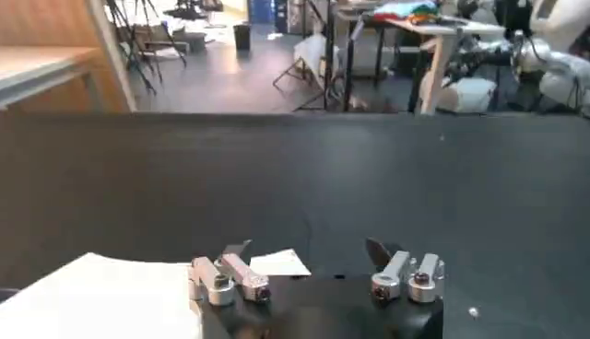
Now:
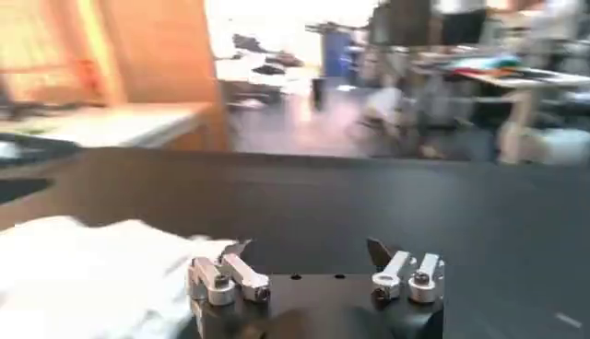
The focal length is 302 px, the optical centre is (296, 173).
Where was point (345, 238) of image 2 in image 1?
[262, 233]
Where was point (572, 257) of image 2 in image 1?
[532, 244]
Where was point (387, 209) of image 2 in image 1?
[321, 189]
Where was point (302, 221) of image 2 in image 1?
[210, 211]
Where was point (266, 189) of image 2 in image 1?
[172, 166]
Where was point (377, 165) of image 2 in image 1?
[315, 130]
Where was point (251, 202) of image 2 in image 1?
[148, 185]
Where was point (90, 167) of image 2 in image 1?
out of view
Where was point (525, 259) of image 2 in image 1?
[482, 251]
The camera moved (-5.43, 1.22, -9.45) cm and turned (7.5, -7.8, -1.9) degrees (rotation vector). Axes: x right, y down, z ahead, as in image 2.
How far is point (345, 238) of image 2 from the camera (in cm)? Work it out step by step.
Same point in image 1: (262, 233)
Lens distortion: small
With the camera's turn undone = (262, 233) rotated by (-7.5, 7.8, 1.9) degrees = (300, 274)
Parallax in x = 300 - 345 = -45 px
Pixels from centre = 300 - 296 = 4 px
Depth = (focal length · move right - pixels from centre · move ahead) / parallax = (302 · (-5.43) - 4 · (-9.45)) / (-45) = (-1639.86 - (-37.8)) / (-45) = -1602.06 / (-45) = 35.6 cm
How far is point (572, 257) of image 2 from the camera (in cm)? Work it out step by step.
Same point in image 1: (532, 244)
Lens distortion: small
With the camera's turn undone = (532, 244) rotated by (-7.5, 7.8, 1.9) degrees = (617, 310)
Parallax in y = 310 - 257 = 53 px
Pixels from centre = 310 - 173 = 137 px
Depth = (focal length · move down - pixels from centre · move ahead) / parallax = (302 · 1.22 - 137 · (-9.45)) / 53 = (368.44 - (-1294.65)) / 53 = 1663.09 / 53 = 31.4 cm
